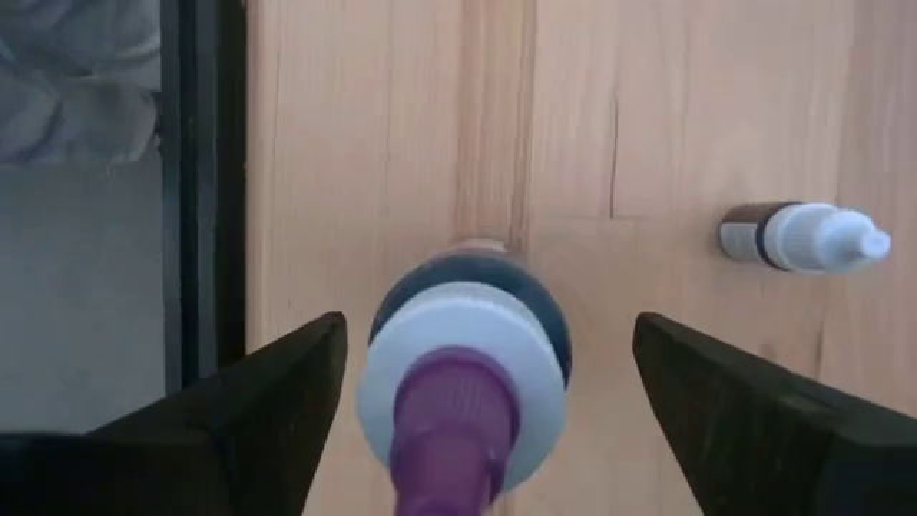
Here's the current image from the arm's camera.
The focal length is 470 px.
Relative to the gripper, the white cap @ (823, 238) is on the right.
The gripper's remaining advance to be level with the white cap @ (823, 238) is 0.8 cm.
